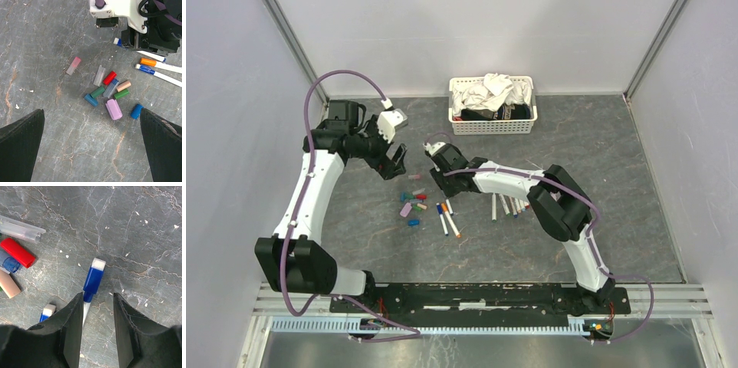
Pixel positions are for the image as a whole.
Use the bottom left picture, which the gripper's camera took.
From the image, the width of the red cap @ (18, 253) is estimated at 1.3 cm.
From the look of it, the red cap @ (18, 253) is 14.7 cm from the camera.
